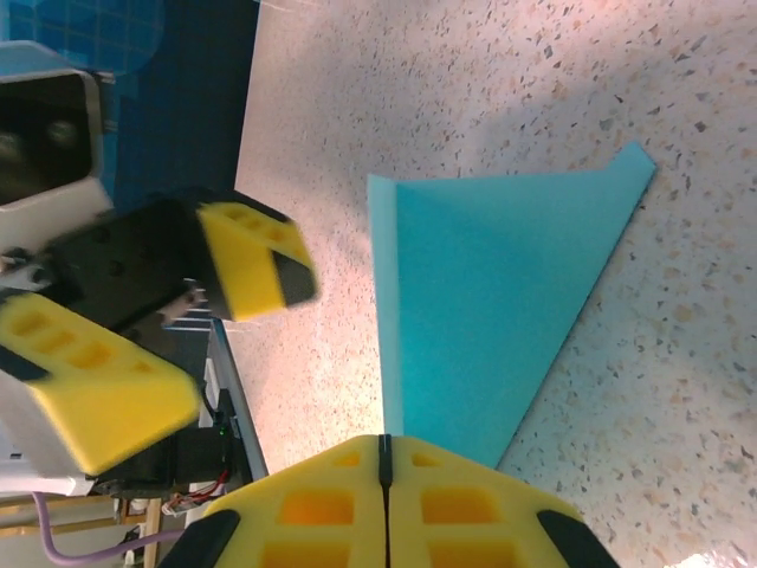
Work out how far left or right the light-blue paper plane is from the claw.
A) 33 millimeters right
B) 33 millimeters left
A
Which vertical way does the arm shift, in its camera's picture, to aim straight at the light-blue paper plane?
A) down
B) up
B
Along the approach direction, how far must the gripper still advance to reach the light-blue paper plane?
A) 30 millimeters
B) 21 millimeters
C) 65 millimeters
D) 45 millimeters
C
